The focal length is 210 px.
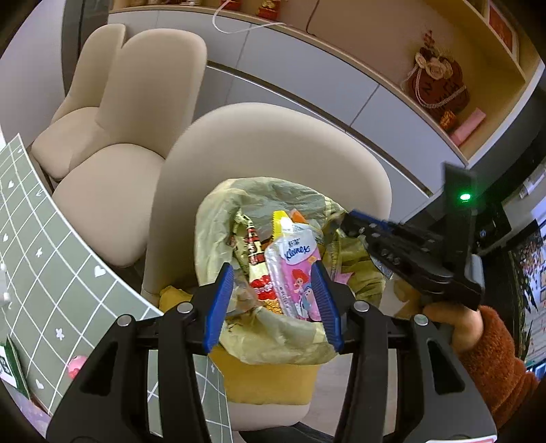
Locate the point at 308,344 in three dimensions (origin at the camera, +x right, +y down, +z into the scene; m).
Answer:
(0.032, 0.108, 0.154)

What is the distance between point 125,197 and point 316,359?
0.687 meters

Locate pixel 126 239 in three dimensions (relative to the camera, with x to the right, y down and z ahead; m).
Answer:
(-0.432, 0.064, 0.518)

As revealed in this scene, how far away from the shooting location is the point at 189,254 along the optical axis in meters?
0.335

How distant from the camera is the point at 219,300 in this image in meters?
0.092

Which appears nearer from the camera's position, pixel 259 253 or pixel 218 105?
pixel 259 253

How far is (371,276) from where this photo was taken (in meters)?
0.237

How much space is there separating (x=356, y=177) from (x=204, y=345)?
0.962 feet

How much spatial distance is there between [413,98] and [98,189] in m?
1.233

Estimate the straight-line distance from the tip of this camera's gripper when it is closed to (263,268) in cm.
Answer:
7.1

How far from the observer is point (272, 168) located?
10.75 inches

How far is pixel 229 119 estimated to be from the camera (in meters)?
0.231

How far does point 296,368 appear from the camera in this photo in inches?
14.32

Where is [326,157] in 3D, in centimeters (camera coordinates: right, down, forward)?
(7.7, -8.4, 27.7)

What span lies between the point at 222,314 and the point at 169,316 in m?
0.028

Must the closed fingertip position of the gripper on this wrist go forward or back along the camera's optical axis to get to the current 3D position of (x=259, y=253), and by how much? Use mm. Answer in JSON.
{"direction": "forward", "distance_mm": 76}

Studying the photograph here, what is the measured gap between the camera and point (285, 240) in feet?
0.700

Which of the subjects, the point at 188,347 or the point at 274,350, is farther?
the point at 274,350

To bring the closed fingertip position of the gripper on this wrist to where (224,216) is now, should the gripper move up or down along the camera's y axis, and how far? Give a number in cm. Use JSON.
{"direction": "up", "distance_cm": 3.6}

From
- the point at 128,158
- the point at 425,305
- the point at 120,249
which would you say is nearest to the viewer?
the point at 425,305

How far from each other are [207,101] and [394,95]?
0.636 meters

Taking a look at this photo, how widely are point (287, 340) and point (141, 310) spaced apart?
149 mm

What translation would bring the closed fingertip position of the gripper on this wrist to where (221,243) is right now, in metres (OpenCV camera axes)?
(-0.044, -0.012, 0.055)

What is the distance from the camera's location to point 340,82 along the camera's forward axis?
0.488 meters

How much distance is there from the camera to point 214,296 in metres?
0.089

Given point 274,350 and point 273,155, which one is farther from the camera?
point 273,155

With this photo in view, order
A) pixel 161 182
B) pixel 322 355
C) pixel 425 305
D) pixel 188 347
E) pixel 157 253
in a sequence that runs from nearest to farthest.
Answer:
pixel 188 347
pixel 425 305
pixel 322 355
pixel 161 182
pixel 157 253
